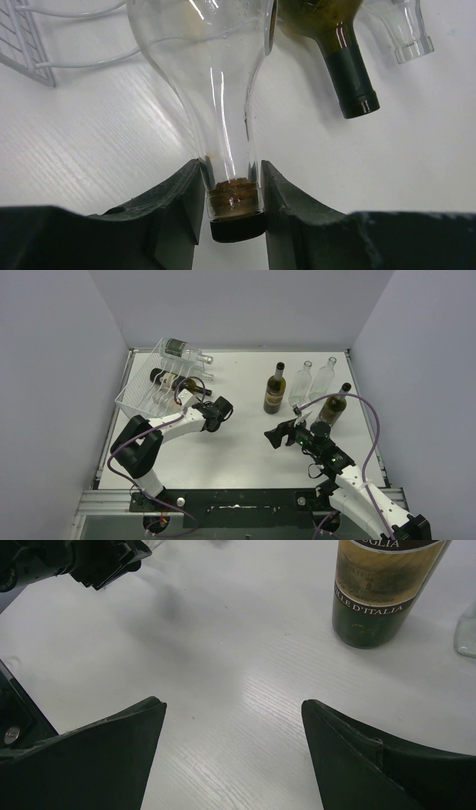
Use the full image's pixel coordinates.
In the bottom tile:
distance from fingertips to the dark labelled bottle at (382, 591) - 6 inches
